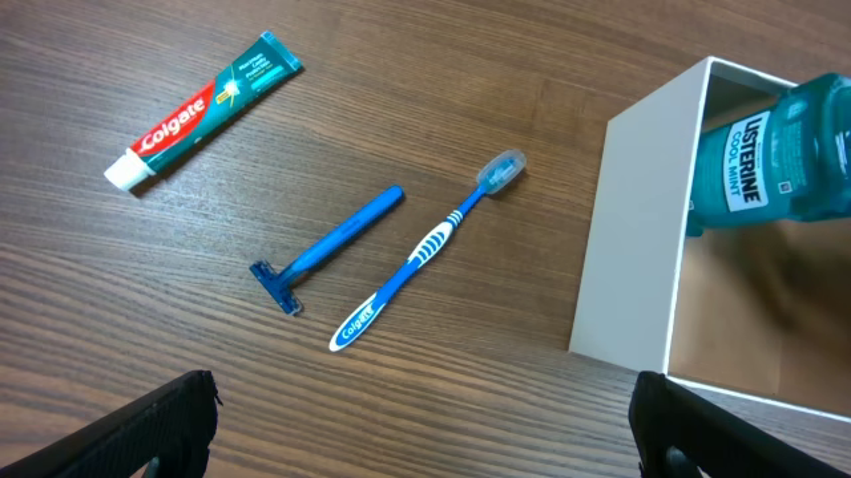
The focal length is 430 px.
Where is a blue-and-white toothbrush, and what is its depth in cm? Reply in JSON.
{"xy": [503, 167], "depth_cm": 30.4}
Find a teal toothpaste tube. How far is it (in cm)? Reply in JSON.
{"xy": [267, 64], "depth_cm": 29.6}
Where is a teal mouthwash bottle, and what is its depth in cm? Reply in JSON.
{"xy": [773, 158], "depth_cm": 22.2}
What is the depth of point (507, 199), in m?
0.322
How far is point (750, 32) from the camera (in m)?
0.377
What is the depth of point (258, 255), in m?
0.289
